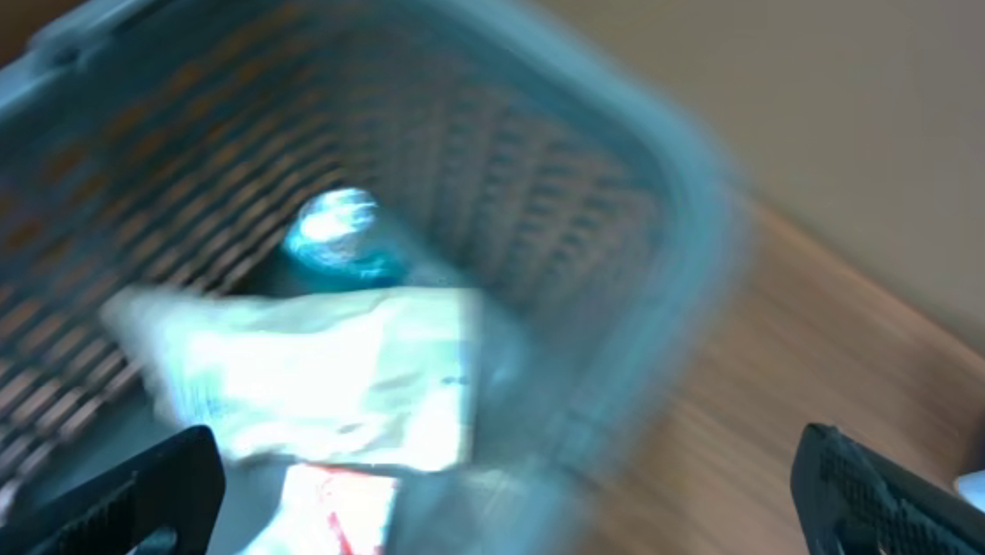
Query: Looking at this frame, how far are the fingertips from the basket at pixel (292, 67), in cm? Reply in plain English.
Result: Measured at the fingertips, my distance to the basket at pixel (292, 67) is 32.7 cm.
